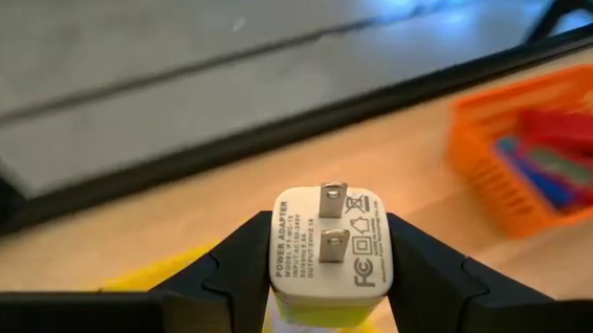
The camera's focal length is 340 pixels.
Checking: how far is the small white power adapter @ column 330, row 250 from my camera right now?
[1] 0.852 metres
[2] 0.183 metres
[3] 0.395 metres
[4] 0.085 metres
4

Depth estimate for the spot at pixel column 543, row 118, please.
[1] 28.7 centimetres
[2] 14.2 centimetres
1

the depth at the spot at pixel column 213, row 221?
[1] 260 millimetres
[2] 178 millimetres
1

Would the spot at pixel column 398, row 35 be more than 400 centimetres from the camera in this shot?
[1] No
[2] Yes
1

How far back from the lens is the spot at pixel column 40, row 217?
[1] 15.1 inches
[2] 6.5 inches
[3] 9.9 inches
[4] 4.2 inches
3

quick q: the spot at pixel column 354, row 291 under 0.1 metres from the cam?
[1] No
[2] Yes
2

